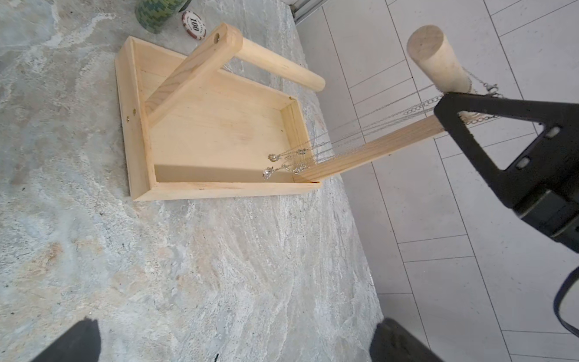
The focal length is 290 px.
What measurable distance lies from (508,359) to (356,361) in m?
0.28

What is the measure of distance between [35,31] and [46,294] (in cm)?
21.0

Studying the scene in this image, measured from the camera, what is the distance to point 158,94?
0.24 metres

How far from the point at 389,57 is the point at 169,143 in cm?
51.4

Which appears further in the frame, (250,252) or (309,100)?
(309,100)

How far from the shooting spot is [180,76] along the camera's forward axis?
22.7cm

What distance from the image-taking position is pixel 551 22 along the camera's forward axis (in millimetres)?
525

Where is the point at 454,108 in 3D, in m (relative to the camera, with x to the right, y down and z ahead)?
(0.121, -0.052, 0.245)

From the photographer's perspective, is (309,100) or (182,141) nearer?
(182,141)

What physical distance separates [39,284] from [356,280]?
0.50 m

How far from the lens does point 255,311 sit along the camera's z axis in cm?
36.0

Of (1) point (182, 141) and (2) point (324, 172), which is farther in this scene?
(2) point (324, 172)

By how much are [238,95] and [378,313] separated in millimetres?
473

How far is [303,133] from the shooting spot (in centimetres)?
50.1

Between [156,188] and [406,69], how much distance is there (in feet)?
1.84

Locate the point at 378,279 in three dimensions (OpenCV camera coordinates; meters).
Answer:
(0.186, 0.201, 0.702)

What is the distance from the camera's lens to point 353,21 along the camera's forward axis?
665mm

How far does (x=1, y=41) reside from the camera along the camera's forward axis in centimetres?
19.3

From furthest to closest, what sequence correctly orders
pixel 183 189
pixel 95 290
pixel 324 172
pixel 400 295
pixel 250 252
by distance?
pixel 400 295
pixel 324 172
pixel 250 252
pixel 183 189
pixel 95 290

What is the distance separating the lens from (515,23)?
21.41 inches

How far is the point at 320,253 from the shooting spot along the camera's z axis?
50.6 centimetres

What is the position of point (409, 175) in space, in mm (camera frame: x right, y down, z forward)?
(234, -13, 648)

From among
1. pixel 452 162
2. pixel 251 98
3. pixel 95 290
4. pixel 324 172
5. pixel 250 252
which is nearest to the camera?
pixel 95 290
